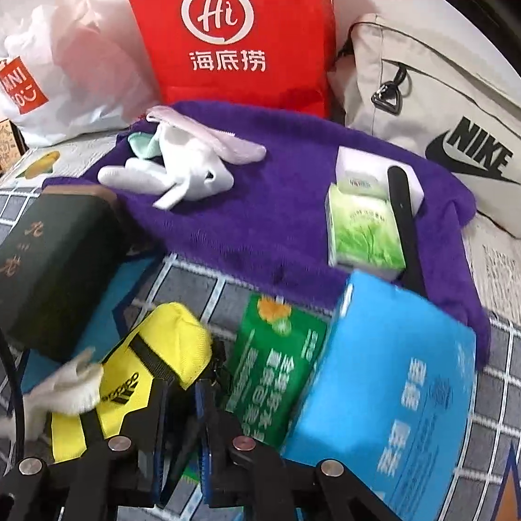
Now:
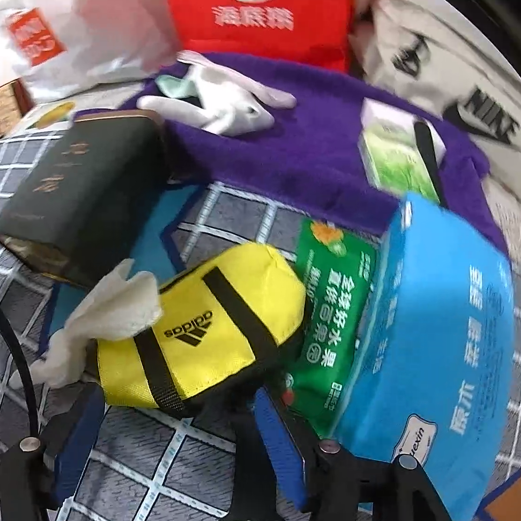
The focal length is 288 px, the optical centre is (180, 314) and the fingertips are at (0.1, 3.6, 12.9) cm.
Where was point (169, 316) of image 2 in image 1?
[107, 383]
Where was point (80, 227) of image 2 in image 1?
[37, 310]
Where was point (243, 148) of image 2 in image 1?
[187, 225]
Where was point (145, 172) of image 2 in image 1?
[100, 251]
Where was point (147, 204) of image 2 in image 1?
[104, 278]
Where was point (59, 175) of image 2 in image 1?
[18, 259]
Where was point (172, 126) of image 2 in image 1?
[124, 202]
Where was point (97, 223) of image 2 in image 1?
[53, 305]
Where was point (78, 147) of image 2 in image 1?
[36, 227]
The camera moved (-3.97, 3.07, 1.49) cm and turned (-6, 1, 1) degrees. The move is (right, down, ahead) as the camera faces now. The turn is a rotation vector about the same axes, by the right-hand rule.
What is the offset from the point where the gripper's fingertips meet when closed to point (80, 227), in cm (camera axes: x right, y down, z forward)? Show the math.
In image 1: (37, 310)
Lens distortion: too large to triangulate
Depth ≈ 14.1 cm
Right of the camera ≈ -5.3 cm
Down from the camera ≈ -4.6 cm
From the fingertips = (right, down, depth) - fingertips = (-5.3, -4.6, 14.1) - (0.1, 3.6, 12.9) = (-5.4, -8.2, 1.2) cm
Is that point where the fingertips would close? no
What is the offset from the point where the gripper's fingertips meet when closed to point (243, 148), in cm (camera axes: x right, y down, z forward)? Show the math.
In image 1: (187, 225)
Lens distortion: too large to triangulate
Depth ≈ 16.0 cm
Right of the camera ≈ 4.1 cm
Down from the camera ≈ -10.7 cm
From the fingertips = (right, down, depth) - fingertips = (4.1, -10.7, 16.0) - (0.1, 3.6, 12.9) = (4.0, -14.3, 3.1) cm
Is that point where the fingertips would close? no
